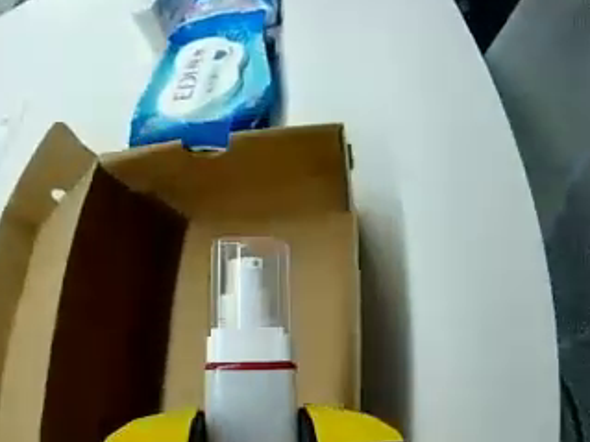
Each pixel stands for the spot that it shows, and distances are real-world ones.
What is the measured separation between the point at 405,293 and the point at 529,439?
0.433 ft

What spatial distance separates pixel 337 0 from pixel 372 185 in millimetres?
261

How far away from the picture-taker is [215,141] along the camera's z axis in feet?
0.92

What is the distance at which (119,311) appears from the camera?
0.22 meters

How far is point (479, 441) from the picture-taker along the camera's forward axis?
0.19m

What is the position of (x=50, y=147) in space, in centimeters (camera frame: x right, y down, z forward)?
(-16.2, -5.2, 22.2)

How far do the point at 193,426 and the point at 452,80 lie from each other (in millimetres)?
340

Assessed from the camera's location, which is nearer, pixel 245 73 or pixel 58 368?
pixel 58 368

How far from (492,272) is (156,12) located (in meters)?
0.41

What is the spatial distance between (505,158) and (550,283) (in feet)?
0.34

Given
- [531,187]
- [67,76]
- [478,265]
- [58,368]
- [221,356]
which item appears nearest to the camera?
[221,356]

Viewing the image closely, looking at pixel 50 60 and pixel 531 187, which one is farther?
pixel 50 60

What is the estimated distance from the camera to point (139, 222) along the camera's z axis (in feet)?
0.82

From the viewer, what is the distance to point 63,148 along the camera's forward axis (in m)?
0.22

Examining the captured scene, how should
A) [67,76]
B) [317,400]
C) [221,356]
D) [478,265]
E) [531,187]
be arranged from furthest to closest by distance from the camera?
[67,76]
[531,187]
[478,265]
[317,400]
[221,356]

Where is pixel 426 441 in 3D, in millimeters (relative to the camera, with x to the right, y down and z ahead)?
(82, 130, 198)

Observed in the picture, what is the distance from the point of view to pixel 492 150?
0.926ft

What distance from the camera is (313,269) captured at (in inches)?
10.18

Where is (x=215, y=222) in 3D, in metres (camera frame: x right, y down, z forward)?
(-0.059, 0.001, 0.286)

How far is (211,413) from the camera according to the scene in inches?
3.96

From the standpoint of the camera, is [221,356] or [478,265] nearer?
[221,356]

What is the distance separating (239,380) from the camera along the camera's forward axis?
0.342 ft

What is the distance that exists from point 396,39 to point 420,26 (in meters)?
0.04
